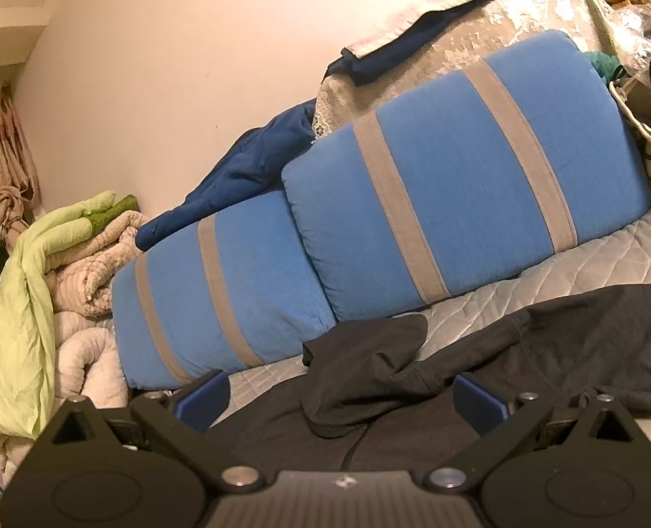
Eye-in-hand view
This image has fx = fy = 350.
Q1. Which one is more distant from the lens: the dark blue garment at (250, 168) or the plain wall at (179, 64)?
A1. plain wall

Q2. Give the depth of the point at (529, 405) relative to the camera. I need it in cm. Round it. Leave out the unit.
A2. 8

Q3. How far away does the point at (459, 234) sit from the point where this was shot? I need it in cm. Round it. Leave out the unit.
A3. 48

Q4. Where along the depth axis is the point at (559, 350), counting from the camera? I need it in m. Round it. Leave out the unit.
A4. 0.28

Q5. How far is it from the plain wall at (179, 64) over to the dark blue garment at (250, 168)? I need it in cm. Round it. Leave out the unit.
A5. 59

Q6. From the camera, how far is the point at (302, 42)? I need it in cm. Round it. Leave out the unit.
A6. 78

